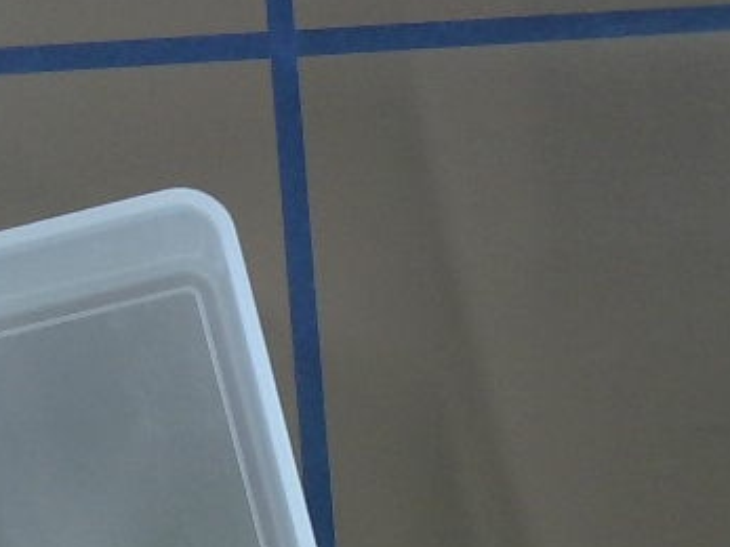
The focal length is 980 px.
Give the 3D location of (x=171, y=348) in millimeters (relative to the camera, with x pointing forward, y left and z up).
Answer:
(347, 69, -27)

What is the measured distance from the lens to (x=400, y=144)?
365 mm

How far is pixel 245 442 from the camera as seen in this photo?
1.134 ft

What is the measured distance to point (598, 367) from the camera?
14.40 inches

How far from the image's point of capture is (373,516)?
1.149 ft

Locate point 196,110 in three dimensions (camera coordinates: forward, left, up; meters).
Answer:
(0.357, 0.061, 0.059)

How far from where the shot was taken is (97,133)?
0.352 metres

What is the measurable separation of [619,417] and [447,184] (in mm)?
106

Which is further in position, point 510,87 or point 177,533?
point 510,87

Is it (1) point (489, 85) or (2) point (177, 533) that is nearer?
(2) point (177, 533)

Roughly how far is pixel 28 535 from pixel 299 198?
0.156 m

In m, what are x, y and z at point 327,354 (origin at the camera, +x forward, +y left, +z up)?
(0.354, 0.014, -0.029)

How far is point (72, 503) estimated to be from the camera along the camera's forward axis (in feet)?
1.105

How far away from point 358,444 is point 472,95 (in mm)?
134

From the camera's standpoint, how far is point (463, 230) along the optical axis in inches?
14.37

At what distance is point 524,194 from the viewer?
1.211ft

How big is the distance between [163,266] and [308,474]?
0.300ft

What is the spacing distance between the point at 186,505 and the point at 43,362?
7.3 centimetres

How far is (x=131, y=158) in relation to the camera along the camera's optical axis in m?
0.353
